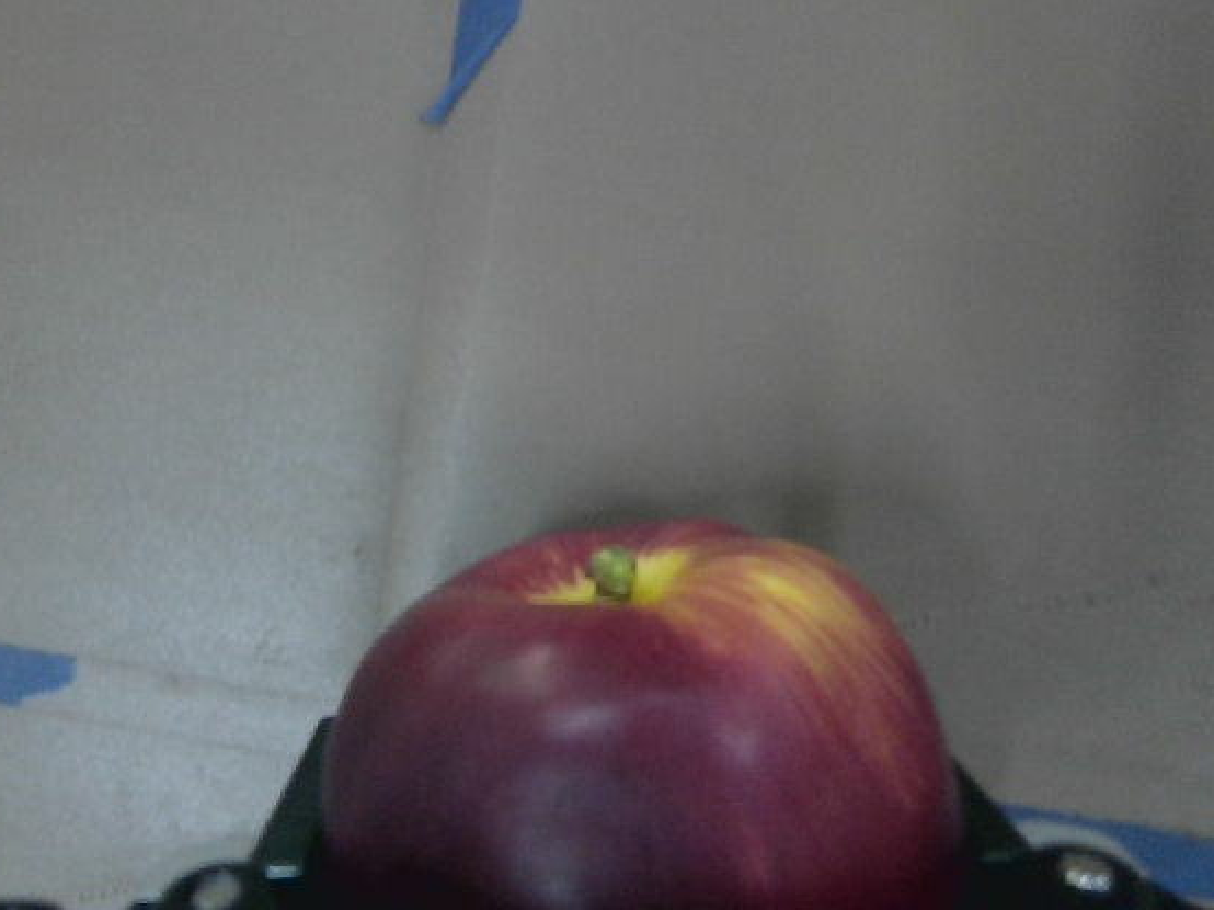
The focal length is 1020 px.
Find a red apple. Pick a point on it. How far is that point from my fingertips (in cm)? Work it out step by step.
Where the fingertips would meet: at (612, 751), depth ≈ 16.0 cm
Red apple: at (711, 735), depth ≈ 10.8 cm
Ahead = object depth − fingertip depth = 10.8 − 16.0 = -5.2 cm
Right of the fingertips ≈ 0.7 cm
Down from the fingertips ≈ -2.0 cm
Distance = √(ahead² + right² + down²) = √((-5.2)² + 0.7² + (-2.0)²) = 5.6 cm
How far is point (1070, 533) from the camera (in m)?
0.157
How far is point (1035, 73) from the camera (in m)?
0.158
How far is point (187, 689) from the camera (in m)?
0.171
